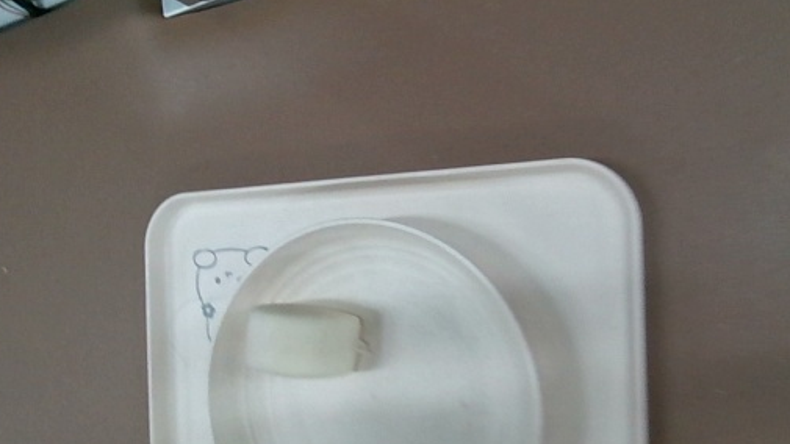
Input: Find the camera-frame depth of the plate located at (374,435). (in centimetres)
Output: 34.2 cm
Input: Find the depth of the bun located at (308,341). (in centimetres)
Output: 32.3 cm
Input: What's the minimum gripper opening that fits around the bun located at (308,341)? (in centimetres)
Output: 3.8 cm
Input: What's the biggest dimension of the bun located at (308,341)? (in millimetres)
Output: 63 mm
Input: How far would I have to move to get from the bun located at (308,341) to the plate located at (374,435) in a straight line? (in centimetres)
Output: 6.7 cm
